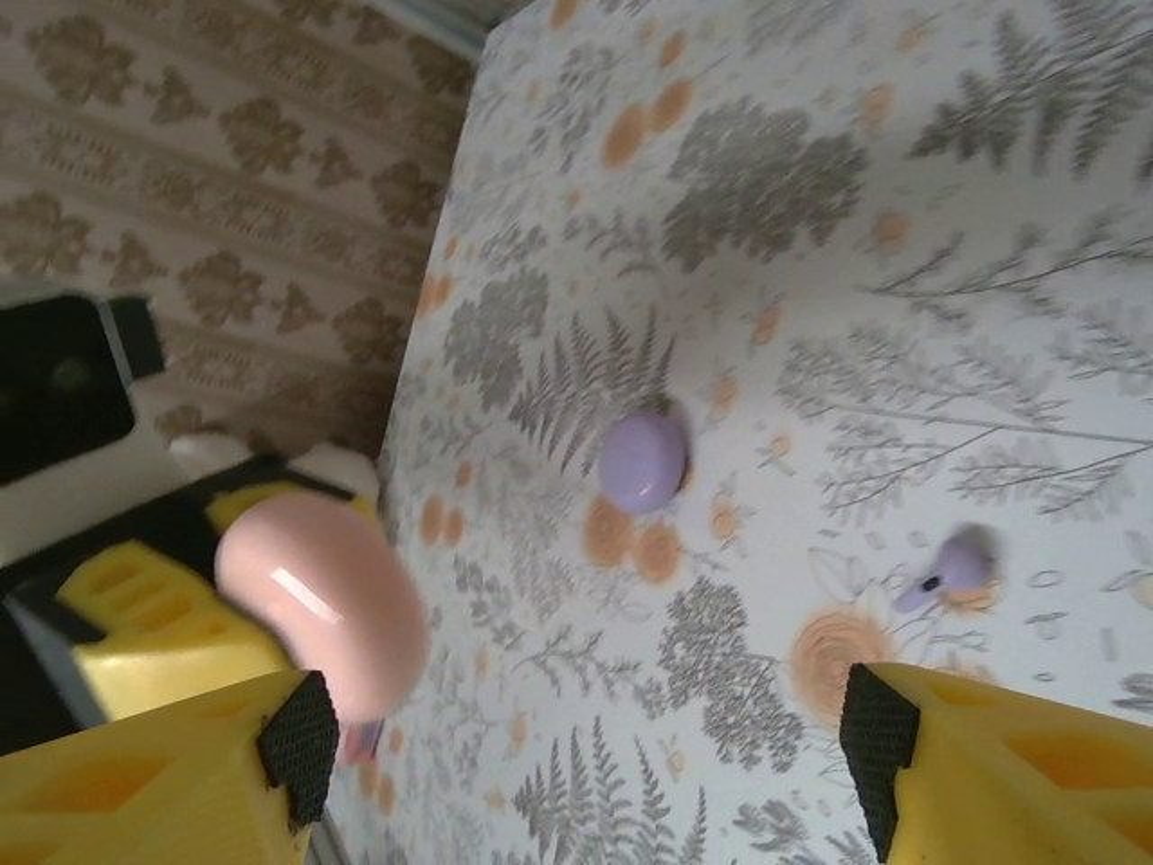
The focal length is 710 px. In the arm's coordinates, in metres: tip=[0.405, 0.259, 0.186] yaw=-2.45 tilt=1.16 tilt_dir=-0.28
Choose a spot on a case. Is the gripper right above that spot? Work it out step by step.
Case: pixel (328, 608)
Where the gripper would land: (1089, 711)
Error right in the image ≈ -0.050 m
Error up in the image ≈ 0.018 m
Image right, in the arm's axes = (cos(yaw), sin(yaw)) = (cos(-2.45), sin(-2.45)) = (-0.770, -0.638)
Image up, in the arm's axes = (-sin(yaw), cos(yaw)) = (0.638, -0.770)
Move = error right * image right + error up * image up = -0.050 * (-0.770, -0.638) + 0.018 * (0.638, -0.770) = (0.050, 0.018) m
New position = tip + move = (0.405, 0.259) + (0.050, 0.018) = (0.455, 0.277) m
Distance to move = sqrt(0.050^2 + 0.018^2) = 0.053 m
Lined up (within 0.02 m)? 0.053 >= 0.02, so no
